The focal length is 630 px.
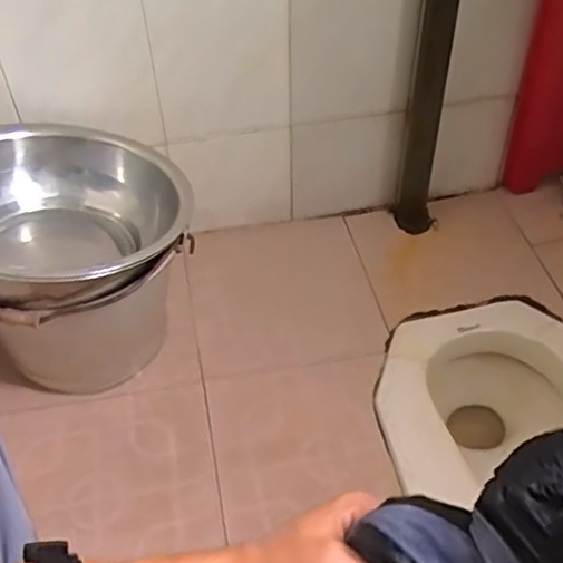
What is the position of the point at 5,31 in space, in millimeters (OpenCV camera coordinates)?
(-375, -339, 839)

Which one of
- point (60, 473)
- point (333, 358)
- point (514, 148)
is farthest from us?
point (514, 148)

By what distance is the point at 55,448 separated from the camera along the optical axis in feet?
2.873

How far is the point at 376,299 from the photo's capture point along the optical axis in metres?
1.047

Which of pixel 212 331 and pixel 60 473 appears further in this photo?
pixel 212 331

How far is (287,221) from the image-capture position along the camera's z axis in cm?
111.3

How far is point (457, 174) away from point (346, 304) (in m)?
0.338

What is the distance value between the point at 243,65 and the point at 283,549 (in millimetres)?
762

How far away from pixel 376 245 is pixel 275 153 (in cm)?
24.8

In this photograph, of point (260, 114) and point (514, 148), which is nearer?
point (260, 114)

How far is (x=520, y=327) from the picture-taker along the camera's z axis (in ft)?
3.311

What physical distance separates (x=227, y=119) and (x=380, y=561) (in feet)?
2.566

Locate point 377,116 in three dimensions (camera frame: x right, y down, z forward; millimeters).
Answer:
(157, -271, 1025)

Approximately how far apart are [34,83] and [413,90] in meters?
0.582

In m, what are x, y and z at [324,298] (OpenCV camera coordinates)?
(0.071, 0.026, 1.040)

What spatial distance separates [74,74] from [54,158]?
16.3 centimetres

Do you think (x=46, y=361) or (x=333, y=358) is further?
(x=333, y=358)

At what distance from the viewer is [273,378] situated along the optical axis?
37.47 inches

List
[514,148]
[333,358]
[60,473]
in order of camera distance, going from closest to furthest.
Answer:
[60,473]
[333,358]
[514,148]

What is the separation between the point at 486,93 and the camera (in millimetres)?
1011

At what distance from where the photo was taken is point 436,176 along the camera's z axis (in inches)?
44.91

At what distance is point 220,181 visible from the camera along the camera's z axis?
3.341 ft

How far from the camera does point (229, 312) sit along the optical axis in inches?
39.45
